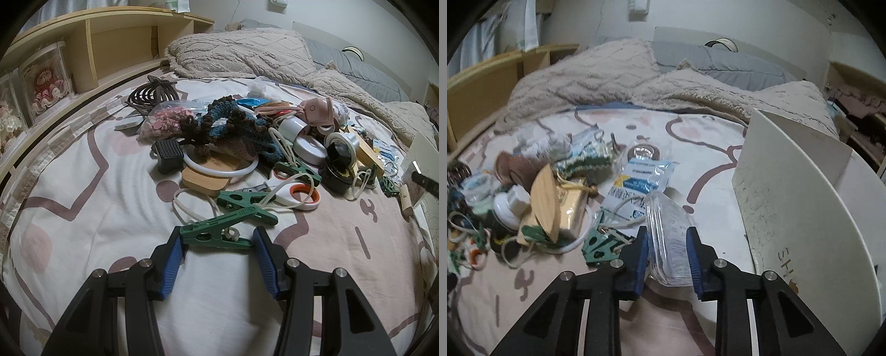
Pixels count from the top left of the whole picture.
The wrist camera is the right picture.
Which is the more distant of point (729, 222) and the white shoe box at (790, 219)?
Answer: Point (729, 222).
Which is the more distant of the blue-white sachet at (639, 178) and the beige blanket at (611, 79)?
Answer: The beige blanket.
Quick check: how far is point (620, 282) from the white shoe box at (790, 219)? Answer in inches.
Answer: 5 in.
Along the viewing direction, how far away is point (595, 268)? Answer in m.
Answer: 0.14 m.
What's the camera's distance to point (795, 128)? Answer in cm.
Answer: 18 cm.
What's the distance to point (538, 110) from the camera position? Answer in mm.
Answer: 369 mm.
